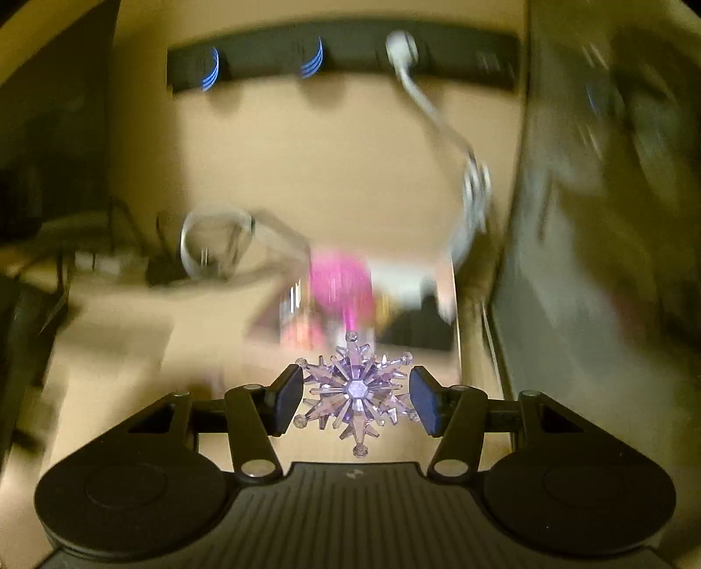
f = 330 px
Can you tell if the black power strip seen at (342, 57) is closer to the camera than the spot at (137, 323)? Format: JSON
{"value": true}
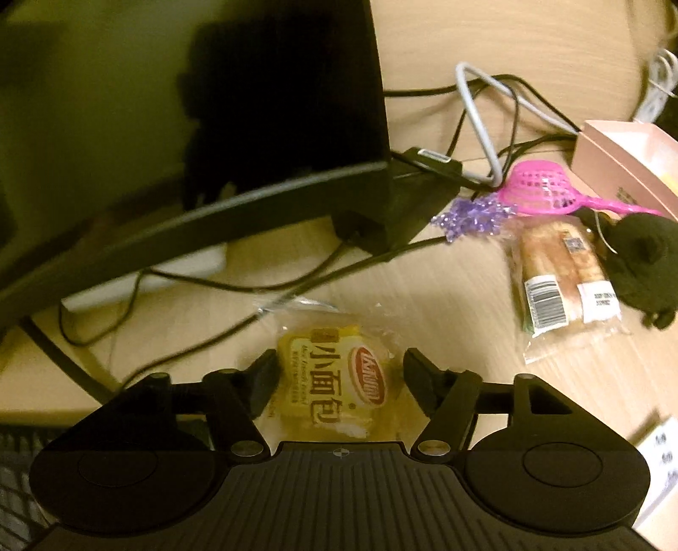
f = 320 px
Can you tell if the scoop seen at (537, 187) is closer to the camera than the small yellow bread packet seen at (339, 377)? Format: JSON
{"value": false}
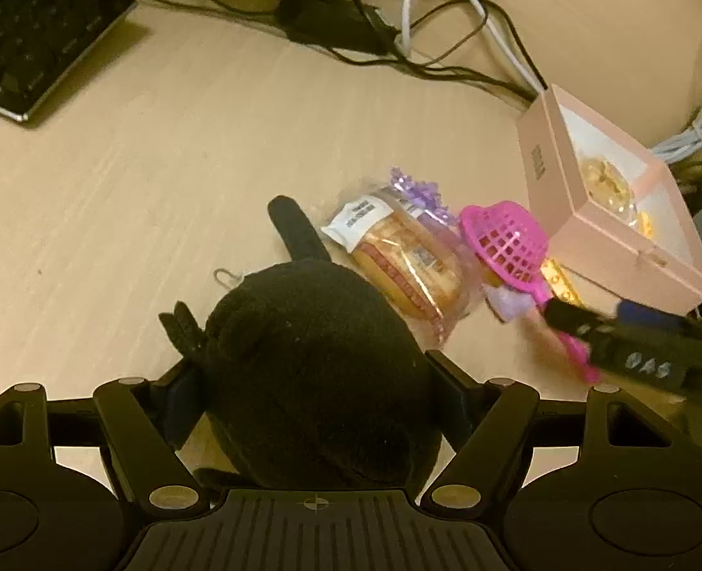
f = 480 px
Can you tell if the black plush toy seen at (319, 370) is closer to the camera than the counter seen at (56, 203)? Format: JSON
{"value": true}
